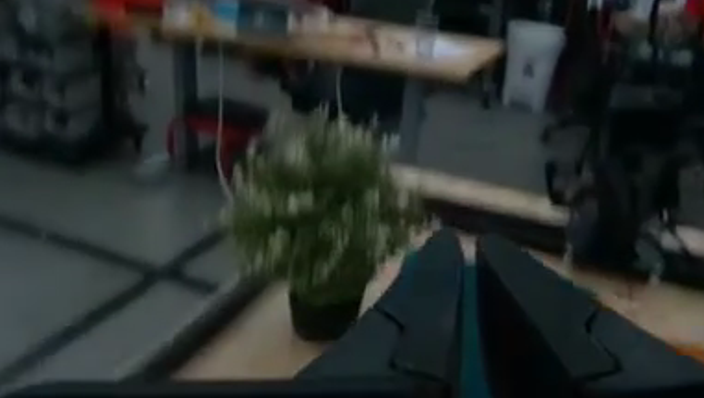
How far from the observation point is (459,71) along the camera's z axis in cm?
226.8

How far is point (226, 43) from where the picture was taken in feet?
8.673

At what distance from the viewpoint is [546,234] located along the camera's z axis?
0.799m

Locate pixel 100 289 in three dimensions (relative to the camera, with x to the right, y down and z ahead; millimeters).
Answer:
(-912, 328, 2314)

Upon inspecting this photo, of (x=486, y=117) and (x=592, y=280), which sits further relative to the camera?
(x=486, y=117)

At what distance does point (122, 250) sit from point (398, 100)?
1.365 meters

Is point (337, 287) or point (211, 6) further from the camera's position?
point (211, 6)

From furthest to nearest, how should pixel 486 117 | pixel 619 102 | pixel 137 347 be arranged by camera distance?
pixel 486 117
pixel 137 347
pixel 619 102

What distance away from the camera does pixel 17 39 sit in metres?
3.174

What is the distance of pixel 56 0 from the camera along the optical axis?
3044 millimetres

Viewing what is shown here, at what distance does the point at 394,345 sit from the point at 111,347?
214.2 cm

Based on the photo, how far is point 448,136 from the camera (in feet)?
12.897

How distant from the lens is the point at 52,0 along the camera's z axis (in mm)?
3044

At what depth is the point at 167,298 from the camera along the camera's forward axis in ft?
7.441

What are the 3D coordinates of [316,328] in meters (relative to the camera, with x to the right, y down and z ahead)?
(-0.032, 0.125, 0.596)

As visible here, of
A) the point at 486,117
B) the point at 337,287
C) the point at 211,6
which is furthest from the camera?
the point at 486,117

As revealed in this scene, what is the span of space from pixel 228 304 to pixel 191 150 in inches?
121.09

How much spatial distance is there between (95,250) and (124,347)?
697mm

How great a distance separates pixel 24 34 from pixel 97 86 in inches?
16.85

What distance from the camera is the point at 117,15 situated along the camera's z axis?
9.697ft

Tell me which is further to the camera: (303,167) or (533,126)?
(533,126)

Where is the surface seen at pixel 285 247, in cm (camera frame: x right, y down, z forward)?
(-5.3, 3.8, 49.7)

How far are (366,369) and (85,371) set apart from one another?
206.4 cm
